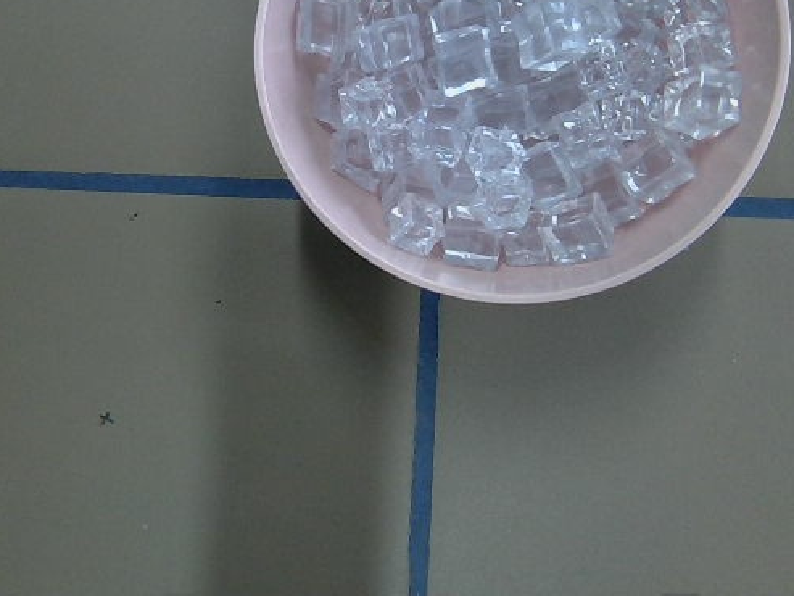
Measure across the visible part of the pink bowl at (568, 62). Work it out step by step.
Actual size ~ 20.5 cm
Edge pixels: (255, 62), (788, 62)
Apparent size = 788 - 255 = 533 px
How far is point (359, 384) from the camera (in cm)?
38.0
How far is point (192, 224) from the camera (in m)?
0.398
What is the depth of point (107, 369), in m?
0.396
